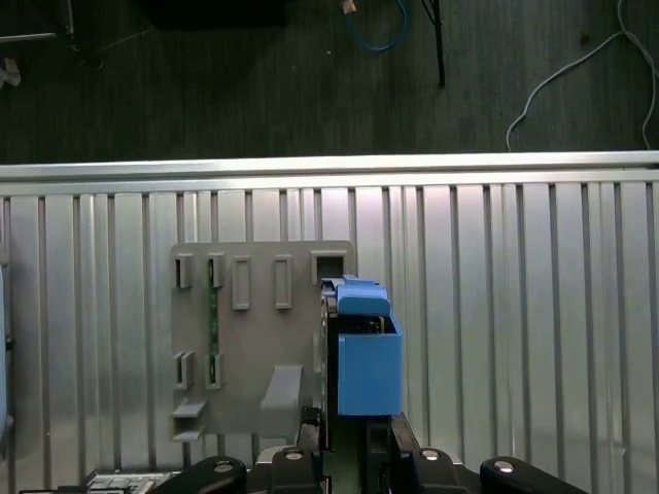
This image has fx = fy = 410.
Behind pixel (266,372), at a greater camera distance, sits pixel (365,79), by 826 mm.
From the lens, pixel (530,116) is about 1311 mm away.
The distance between the lens and pixel (140,205) is 462 mm.
Comparing how far pixel (610,327) and pixel (18,54) are from the camera, the nearer is pixel (610,327).
The estimated depth of pixel (611,212) from the camera is 479 mm.
Taking depth into account, pixel (365,79) and pixel (266,372) are 1087 mm apart.
